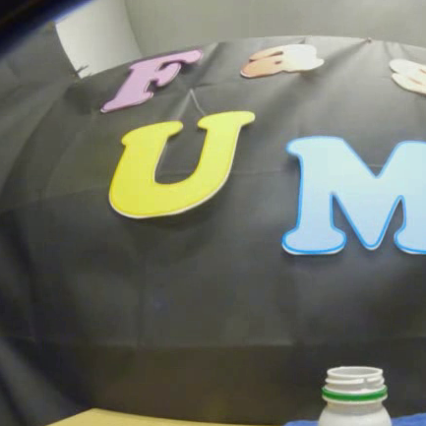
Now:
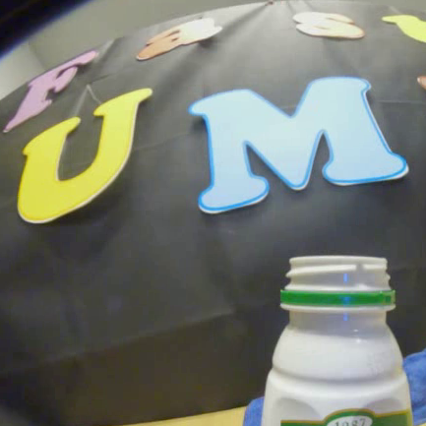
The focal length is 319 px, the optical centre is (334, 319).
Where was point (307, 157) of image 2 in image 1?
[383, 220]
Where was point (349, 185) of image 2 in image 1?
[415, 254]
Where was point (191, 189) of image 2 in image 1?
[277, 226]
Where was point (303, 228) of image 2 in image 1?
[368, 285]
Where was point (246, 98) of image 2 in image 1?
[339, 148]
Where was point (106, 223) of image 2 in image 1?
[193, 236]
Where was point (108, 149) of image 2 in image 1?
[208, 165]
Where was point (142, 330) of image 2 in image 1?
[202, 341]
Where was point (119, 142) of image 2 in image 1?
[220, 162]
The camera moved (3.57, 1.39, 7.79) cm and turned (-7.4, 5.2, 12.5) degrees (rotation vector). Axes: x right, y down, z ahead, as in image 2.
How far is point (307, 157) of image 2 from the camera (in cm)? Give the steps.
Match in image 1: (383, 220)
Lens distortion: too large to triangulate
Depth by eye ≈ 48.3 cm
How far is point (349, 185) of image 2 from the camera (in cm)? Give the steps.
Match in image 1: (415, 254)
Lens distortion: too large to triangulate
Depth by eye ≈ 50.6 cm
